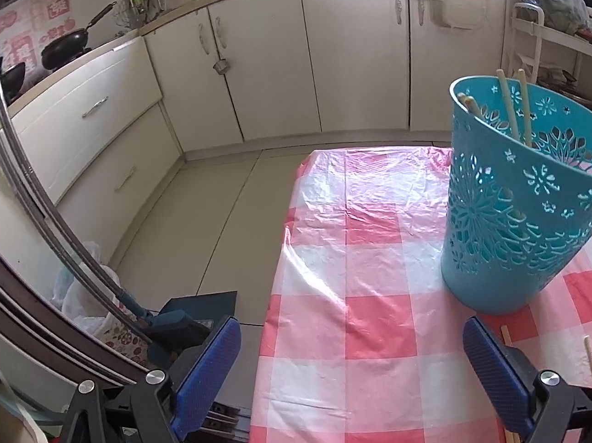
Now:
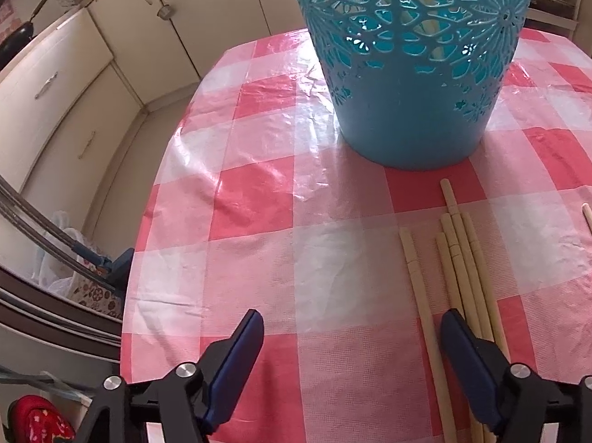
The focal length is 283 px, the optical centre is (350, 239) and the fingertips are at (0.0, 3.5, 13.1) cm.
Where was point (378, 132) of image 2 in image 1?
[481, 294]
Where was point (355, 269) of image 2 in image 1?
[460, 386]
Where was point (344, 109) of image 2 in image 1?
[461, 273]
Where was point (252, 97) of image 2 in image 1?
[360, 223]
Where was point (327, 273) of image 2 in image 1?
[442, 389]
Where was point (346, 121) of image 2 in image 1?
[457, 279]
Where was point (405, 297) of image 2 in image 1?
[489, 403]
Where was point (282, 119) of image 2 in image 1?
[392, 255]
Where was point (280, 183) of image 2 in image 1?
[402, 318]
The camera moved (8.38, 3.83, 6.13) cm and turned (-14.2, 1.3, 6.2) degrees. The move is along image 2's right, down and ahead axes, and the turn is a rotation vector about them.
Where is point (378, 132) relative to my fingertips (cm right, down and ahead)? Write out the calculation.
Same point in image 1: (481, 294)
Lens distortion: too large to triangulate
Depth by eye ≈ 14.1 cm
Right of the camera ≈ 1.5 cm
Down from the camera ≈ -5.6 cm
From the fingertips = (right, down, depth) − fingertips = (1.5, -5.6, 14.1) − (0.0, 3.5, 13.1) = (1.5, -9.1, 1.0) cm
Would the fingertips close on that exact spot? no
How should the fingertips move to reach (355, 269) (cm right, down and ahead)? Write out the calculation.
Same point in image 1: (460, 386)
Lens distortion: too large to triangulate
Depth by eye ≈ 13.8 cm
Right of the camera = (x − centre x) × depth / focal length = (355 − 350) × 13.8 / 283 = 0.2 cm
Down from the camera = (y − centre y) × depth / focal length = (269 − 239) × 13.8 / 283 = 1.5 cm
From the fingertips = (right, down, depth) − fingertips = (0.2, 1.5, 13.8) − (0.0, 3.5, 13.1) = (0.2, -2.0, 0.7) cm
Would the fingertips close on that exact spot? maybe
